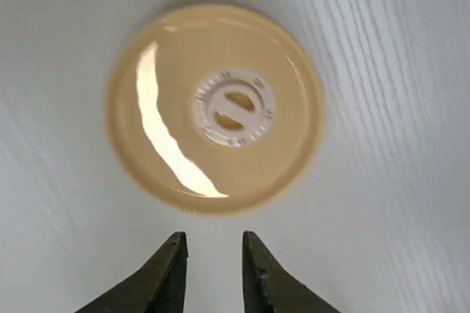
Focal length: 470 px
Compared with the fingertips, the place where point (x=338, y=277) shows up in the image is lower.
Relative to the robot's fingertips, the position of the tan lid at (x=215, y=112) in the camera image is higher.
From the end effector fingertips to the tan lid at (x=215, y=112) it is 11.5 centimeters.
